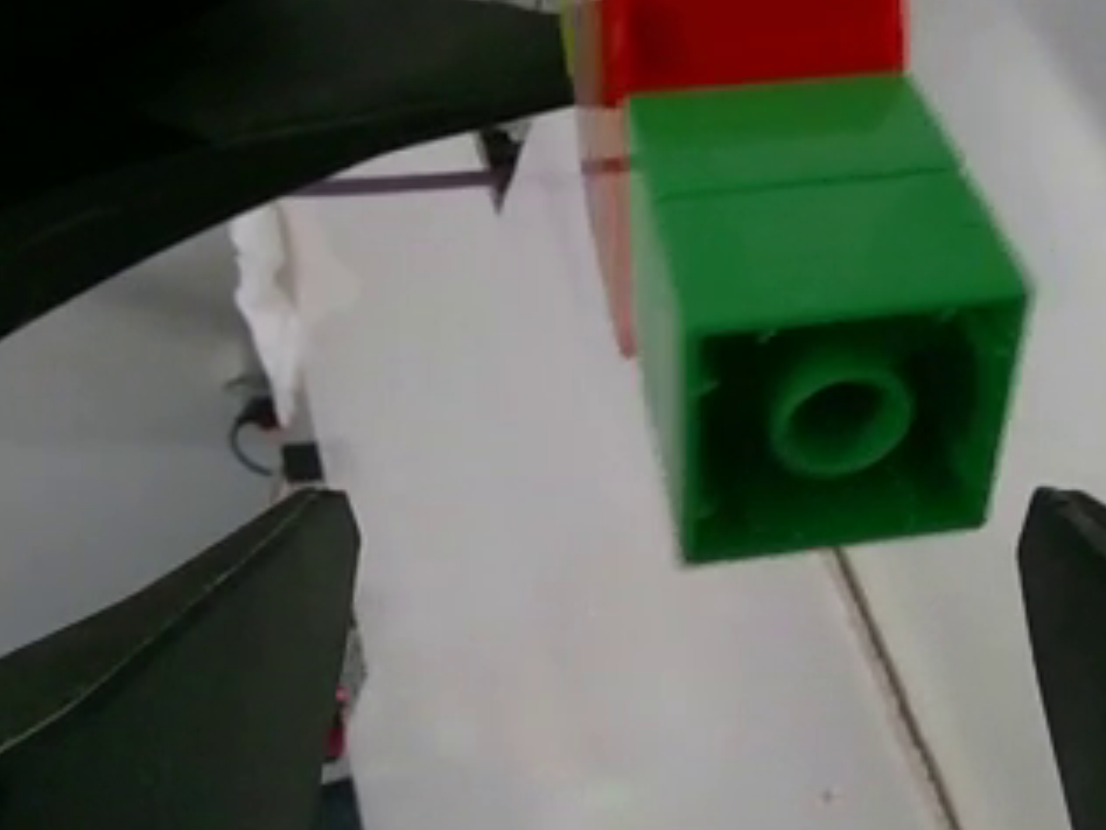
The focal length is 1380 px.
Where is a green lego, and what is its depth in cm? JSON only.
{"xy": [831, 292], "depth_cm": 12.2}
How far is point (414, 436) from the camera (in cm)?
72.6
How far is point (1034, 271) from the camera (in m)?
0.306
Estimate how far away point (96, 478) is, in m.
1.509
